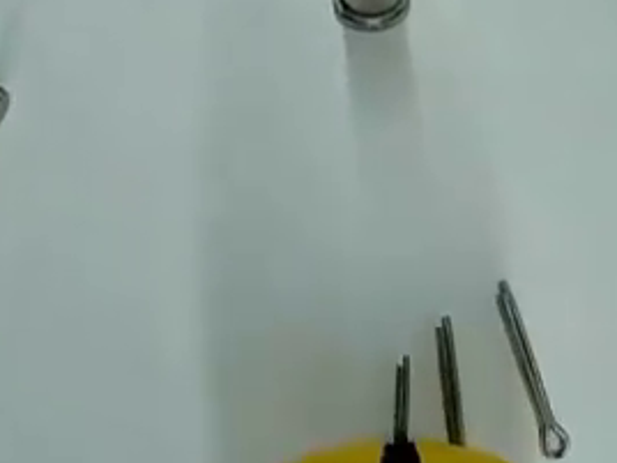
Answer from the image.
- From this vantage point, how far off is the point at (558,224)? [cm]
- 12.7 centimeters.
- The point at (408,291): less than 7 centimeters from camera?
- No.
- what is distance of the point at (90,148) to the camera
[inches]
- 6.2 inches.
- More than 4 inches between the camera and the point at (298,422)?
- Yes.
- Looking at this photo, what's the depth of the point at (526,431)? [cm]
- 11.6 centimeters.
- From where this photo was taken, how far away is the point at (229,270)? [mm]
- 139 millimeters.
